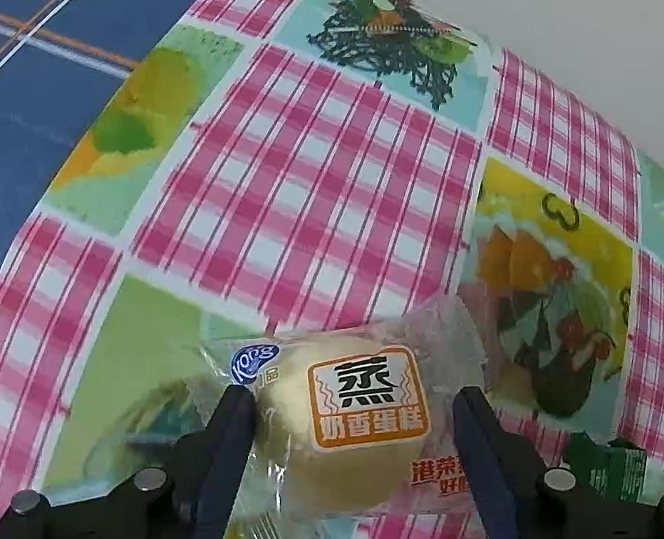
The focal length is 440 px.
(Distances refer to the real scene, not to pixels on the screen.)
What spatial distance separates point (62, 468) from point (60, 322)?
5.3cm

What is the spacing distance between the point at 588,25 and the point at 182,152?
0.25 metres

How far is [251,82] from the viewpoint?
18.7cm

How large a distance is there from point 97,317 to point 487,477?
135mm

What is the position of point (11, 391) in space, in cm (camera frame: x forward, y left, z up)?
(12.3, 11.7, -4.3)

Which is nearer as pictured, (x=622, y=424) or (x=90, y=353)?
(x=90, y=353)

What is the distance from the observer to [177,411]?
5.48 inches

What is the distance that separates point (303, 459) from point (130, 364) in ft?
0.24

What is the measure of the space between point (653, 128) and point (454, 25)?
0.554 ft

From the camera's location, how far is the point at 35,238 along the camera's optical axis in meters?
0.14

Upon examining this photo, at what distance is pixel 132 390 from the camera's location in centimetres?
13.7

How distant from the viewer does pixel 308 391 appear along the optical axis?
0.11 metres

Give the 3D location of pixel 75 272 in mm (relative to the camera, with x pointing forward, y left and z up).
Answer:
(143, 96, 0)

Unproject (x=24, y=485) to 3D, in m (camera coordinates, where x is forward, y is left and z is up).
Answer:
(0.113, 0.111, -0.075)

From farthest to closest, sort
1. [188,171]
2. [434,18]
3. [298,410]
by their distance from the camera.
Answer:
[434,18] > [188,171] > [298,410]

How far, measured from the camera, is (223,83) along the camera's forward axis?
183mm

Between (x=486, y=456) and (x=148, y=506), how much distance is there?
0.231 ft

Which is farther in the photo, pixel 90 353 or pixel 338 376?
pixel 90 353

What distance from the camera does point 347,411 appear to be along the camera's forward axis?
111 millimetres

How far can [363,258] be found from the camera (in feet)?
0.57

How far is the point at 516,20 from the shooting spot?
231 millimetres

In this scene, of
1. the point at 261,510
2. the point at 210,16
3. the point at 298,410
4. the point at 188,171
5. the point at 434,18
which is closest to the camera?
the point at 298,410

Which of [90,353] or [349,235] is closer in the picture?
[90,353]
